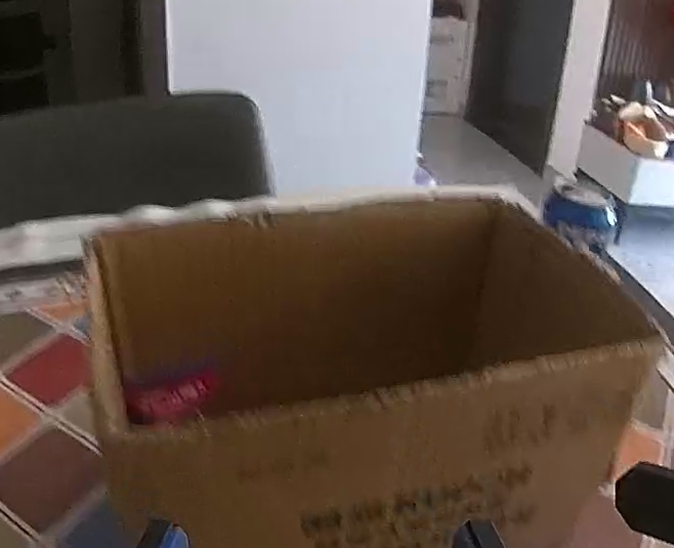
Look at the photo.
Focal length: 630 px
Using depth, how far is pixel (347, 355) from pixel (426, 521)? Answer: Around 14.0cm.
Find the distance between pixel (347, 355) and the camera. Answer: Around 37.3cm.
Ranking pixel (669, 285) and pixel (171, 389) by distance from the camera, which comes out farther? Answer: Pixel (669, 285).
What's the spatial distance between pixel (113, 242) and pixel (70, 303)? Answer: Around 24.6cm.
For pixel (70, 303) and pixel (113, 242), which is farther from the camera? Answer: Pixel (70, 303).
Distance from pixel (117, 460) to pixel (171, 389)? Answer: Around 15.4cm.
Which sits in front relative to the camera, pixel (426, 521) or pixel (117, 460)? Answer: Pixel (117, 460).
